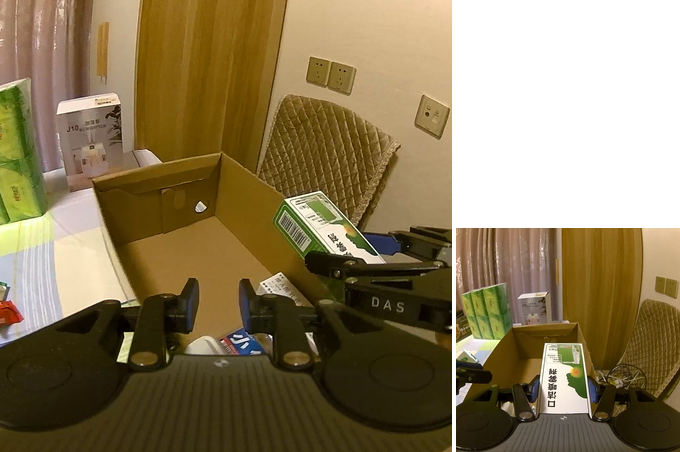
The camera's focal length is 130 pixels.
**What's the camera's distance to the open cardboard box near column 515, row 349? Measure in cm. Leave out the unit.**
39.6

**Depth of the spot at pixel column 659, row 344 minus depth of the spot at pixel column 548, row 355? Measure in cm. Leave out the unit.**
34.4

**Camera distance of the spot at pixel column 516, row 353? Measure in cm. Leave out the unit.**
40.2

**What's the as-the-crow-flies distance from the spot at pixel column 659, row 344 to the open cardboard box near column 515, row 349? Measure in cm. Leave out the unit.**
60.4

**Camera-wise, the spot at pixel column 583, row 249 or the spot at pixel column 639, row 349, which is closer?**
spot at pixel column 583, row 249

**what is distance of the spot at pixel column 590, row 384 to the camera
Measure in cm. Leave out the unit.**
11.7

**Range to the spot at pixel column 523, row 338? Measure in cm. Leave out the unit.**
39.3

